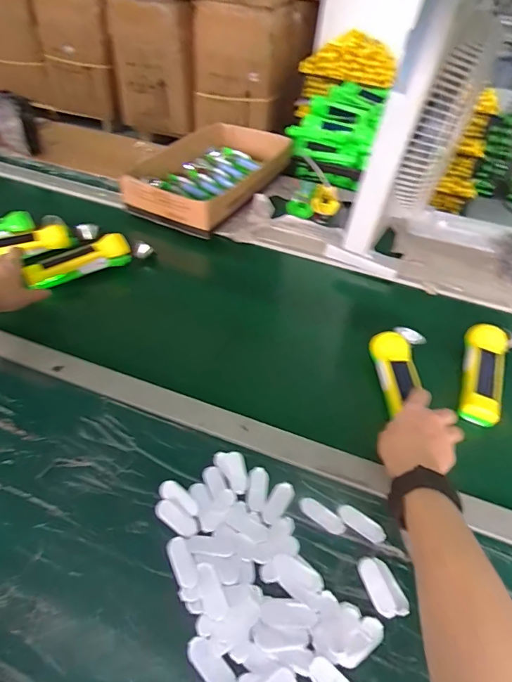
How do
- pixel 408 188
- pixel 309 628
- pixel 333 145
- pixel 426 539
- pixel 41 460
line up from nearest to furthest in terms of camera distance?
pixel 426 539
pixel 309 628
pixel 41 460
pixel 408 188
pixel 333 145

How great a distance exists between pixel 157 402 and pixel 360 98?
1131 mm

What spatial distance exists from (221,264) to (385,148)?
0.356 metres

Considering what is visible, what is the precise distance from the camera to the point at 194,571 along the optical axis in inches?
15.51

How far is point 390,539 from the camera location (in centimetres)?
43.2

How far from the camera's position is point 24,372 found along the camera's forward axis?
0.545 metres

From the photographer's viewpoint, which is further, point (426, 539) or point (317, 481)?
point (317, 481)

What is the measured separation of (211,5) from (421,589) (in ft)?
8.474

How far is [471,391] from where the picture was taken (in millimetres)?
558

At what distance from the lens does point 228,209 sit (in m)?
0.840

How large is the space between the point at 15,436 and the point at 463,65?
772mm

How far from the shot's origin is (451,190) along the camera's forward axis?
2461mm

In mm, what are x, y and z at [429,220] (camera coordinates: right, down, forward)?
(387, -269, 917)

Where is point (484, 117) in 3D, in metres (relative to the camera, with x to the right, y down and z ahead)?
(1.194, -1.165, 2.143)

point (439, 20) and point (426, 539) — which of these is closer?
point (426, 539)

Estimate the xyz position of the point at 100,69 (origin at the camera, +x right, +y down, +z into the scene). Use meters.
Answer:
(-0.893, -1.554, 2.356)

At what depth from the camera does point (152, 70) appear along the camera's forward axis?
228.1cm

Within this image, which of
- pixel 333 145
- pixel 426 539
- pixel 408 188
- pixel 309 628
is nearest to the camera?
pixel 426 539

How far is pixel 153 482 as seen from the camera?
45.8cm

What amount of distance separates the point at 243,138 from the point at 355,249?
0.507 metres

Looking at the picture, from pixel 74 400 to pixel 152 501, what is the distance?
17.2 centimetres

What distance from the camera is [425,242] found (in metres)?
0.880
